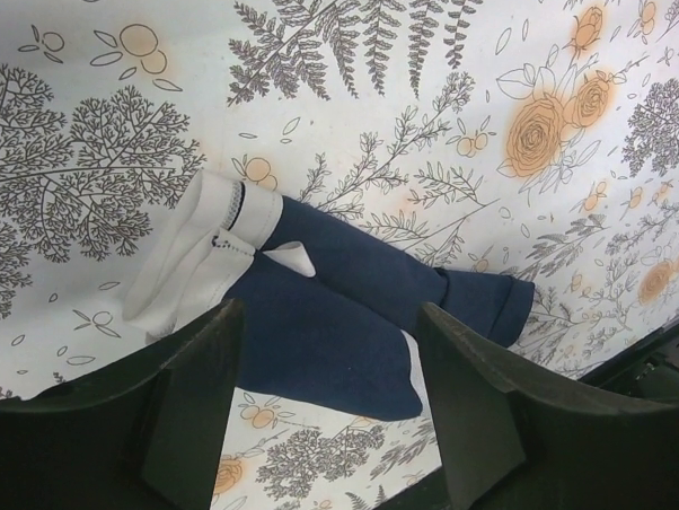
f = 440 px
- What's the z-distance of point (x=308, y=290) from the camera?
- Around 7.8 inches.
- What's the z-distance of point (x=151, y=358) from the camera?
- Around 3.6 inches.
- What's the z-distance of point (x=318, y=114) from the camera?
- Around 7.1 inches.
- What's the z-distance of point (x=227, y=261) from the camera?
- Around 6.9 inches.
- What's the z-distance of point (x=426, y=113) from the camera?
- Around 7.9 inches.
- What's the z-distance of point (x=603, y=207) from the camera?
- Around 11.5 inches.
- Depth of point (x=457, y=365) from the viewer?
- Around 4.0 inches.
